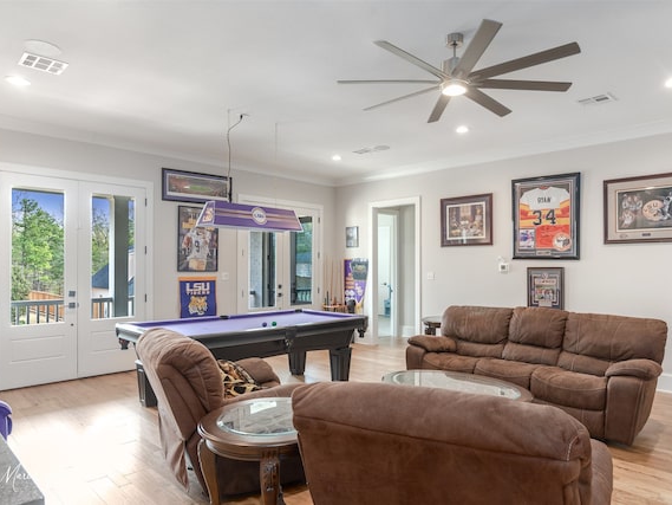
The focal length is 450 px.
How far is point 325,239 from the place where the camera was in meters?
8.01

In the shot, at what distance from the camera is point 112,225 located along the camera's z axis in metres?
5.65

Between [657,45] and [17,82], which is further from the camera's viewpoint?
[17,82]

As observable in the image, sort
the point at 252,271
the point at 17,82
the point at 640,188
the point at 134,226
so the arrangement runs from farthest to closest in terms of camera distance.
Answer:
the point at 252,271 → the point at 134,226 → the point at 640,188 → the point at 17,82

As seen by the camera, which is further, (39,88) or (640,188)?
(640,188)

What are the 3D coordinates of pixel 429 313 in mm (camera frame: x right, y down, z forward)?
(1409, 924, 6703)

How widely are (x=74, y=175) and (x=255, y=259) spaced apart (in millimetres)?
2683

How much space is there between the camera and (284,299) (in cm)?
734

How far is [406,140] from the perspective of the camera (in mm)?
5530

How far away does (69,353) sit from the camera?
5243 millimetres

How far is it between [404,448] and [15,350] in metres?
5.14

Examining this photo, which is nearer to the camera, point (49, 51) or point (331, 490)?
point (331, 490)

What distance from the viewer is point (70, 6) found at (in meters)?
2.69

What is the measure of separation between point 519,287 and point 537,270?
0.34 metres

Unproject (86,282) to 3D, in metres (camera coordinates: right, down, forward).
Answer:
(-2.92, 0.35, 5.38)

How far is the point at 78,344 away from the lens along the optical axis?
5311 mm

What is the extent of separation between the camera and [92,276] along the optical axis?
545 centimetres

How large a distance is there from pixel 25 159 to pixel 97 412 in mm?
2881

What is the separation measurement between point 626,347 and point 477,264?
263 cm

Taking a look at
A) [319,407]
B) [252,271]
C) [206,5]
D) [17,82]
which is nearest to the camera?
[319,407]

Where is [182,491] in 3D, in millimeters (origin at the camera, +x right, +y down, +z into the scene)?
(-906, 1412, 2691)

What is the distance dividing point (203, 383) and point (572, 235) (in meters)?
4.65

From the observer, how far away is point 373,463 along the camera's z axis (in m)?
1.38
